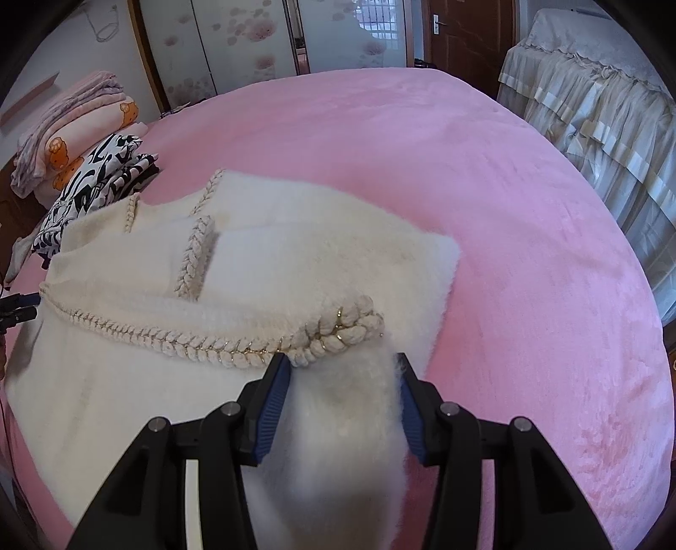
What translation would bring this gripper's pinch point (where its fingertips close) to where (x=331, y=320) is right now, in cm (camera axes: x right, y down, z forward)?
(-0.5, -2.2, 0.3)

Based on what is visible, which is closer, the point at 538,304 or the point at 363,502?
the point at 363,502

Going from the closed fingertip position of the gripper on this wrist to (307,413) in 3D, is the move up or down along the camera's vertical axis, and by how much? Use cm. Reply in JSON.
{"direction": "down", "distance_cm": 2.5}

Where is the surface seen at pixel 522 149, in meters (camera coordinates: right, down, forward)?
(0.264, -0.205, 0.260)

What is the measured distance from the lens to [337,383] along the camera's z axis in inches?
4.84

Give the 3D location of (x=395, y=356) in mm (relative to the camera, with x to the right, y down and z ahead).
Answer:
(29, 33, 126)

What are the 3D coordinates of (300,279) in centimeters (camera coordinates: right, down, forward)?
(-2.4, -0.8, 16.4)

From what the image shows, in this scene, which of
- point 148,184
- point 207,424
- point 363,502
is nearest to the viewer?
point 207,424

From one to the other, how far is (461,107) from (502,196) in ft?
1.118

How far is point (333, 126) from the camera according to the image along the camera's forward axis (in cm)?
35.2

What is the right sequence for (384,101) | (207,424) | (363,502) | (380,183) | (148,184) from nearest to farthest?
(207,424) → (363,502) → (380,183) → (148,184) → (384,101)

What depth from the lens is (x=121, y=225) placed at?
26.3cm

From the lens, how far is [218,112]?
0.640 metres

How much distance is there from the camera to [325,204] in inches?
8.17

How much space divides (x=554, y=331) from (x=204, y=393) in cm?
22.7

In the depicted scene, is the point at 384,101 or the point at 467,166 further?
the point at 384,101

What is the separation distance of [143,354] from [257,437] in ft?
0.476

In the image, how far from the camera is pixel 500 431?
2.57 inches

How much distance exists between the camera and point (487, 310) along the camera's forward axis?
0.145m

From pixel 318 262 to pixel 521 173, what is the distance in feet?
0.869

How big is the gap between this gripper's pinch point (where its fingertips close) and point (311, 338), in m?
0.020

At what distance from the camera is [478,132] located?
0.973 ft

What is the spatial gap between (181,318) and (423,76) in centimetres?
98.2

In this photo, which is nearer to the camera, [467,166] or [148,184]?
[467,166]

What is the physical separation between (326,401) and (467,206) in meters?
0.196

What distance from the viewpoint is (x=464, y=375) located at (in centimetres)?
12.6

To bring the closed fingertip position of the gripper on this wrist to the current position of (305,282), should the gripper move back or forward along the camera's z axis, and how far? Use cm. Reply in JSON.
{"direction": "forward", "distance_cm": 3.3}
